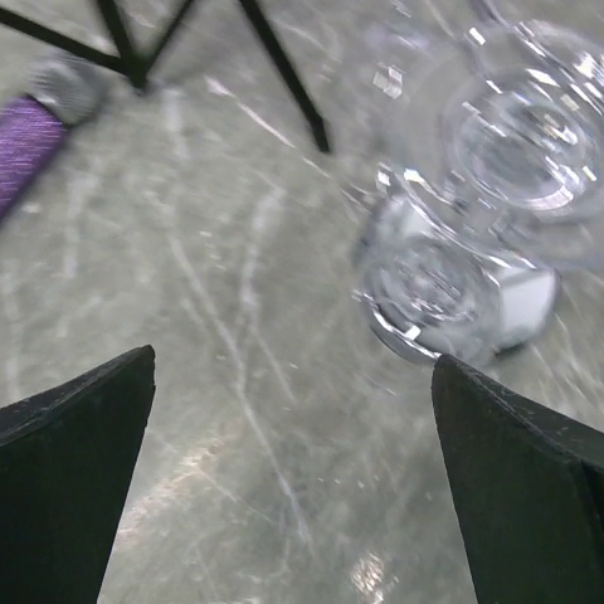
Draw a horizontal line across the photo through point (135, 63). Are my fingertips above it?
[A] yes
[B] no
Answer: [B]
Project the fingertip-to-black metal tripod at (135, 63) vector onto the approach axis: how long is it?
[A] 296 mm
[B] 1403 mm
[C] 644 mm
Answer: [A]
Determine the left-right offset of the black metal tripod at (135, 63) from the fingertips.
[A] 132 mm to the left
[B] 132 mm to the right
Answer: [A]
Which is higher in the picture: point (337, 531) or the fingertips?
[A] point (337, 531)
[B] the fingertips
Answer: [B]
